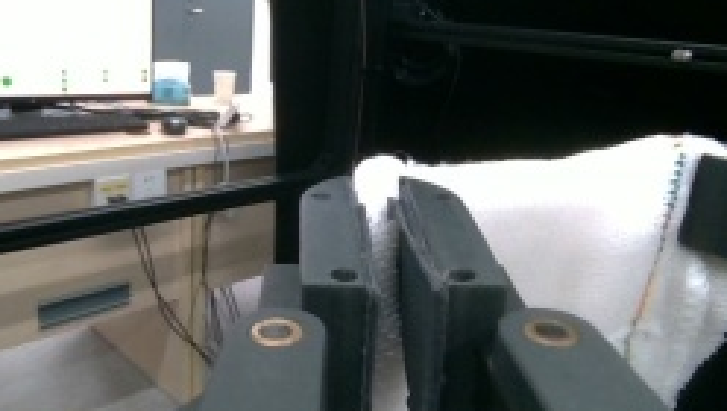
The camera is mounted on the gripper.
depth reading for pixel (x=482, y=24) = 1.25 m
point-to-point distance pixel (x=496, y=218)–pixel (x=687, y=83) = 1.05 m
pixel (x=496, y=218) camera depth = 0.14 m
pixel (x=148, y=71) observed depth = 1.65 m
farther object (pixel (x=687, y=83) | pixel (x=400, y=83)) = pixel (x=400, y=83)
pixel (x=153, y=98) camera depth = 1.79 m
